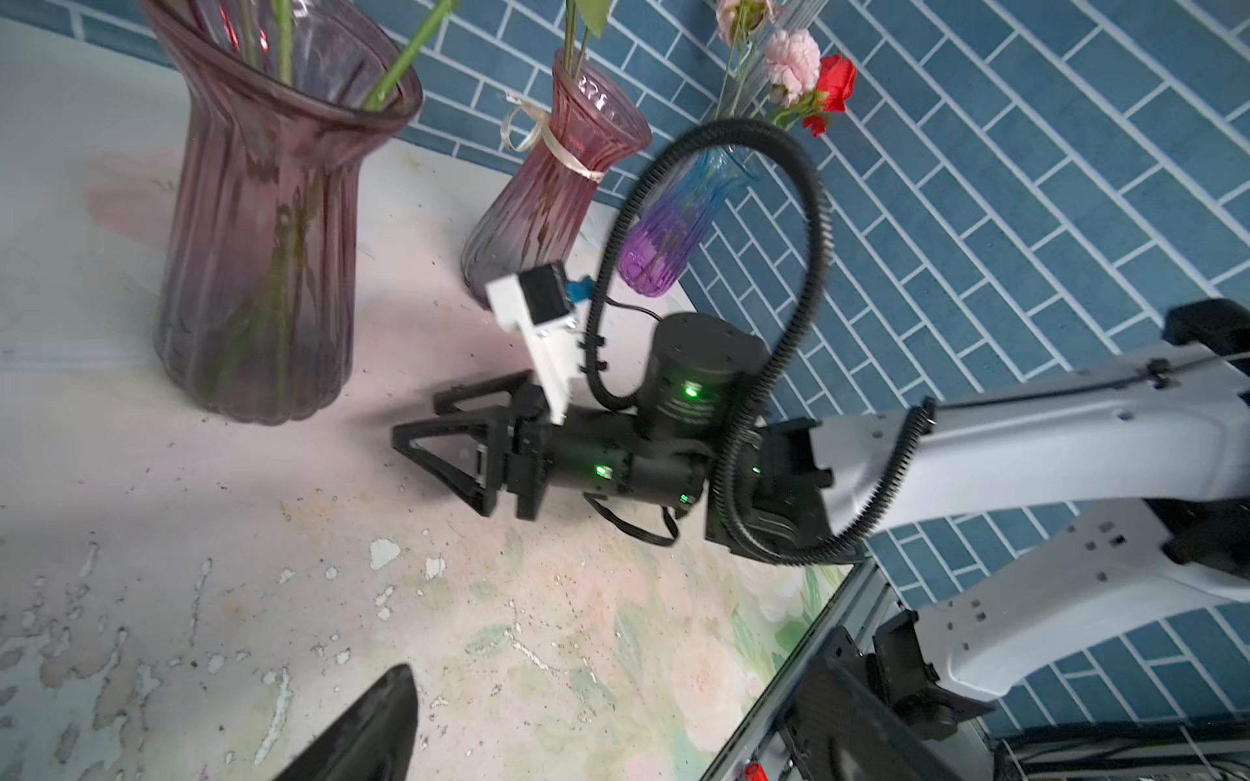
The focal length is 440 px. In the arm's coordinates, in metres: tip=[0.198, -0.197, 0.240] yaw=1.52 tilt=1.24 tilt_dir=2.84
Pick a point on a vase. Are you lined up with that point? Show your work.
Vase: pixel (258, 291)
Going straight down, the gripper lands at: (353, 767)
Error right in the picture ~ -0.132 m
Error up in the picture ~ 0.186 m
Picture right, in the arm's axes = (cos(yaw), sin(yaw)) = (cos(1.52), sin(1.52)) = (0.051, 0.999)
Picture up, in the arm's axes = (-sin(yaw), cos(yaw)) = (-0.999, 0.051)
Move = error right * picture right + error up * picture up = -0.132 * (0.051, 0.999) + 0.186 * (-0.999, 0.051) = (-0.193, -0.122) m
Goal = tip + move = (0.198, -0.197) + (-0.193, -0.122) = (0.005, -0.319) m
Distance to move = sqrt((-0.193)**2 + (-0.122)**2) = 0.228 m
Lined up (within 0.02 m)? 0.228 >= 0.02, so no
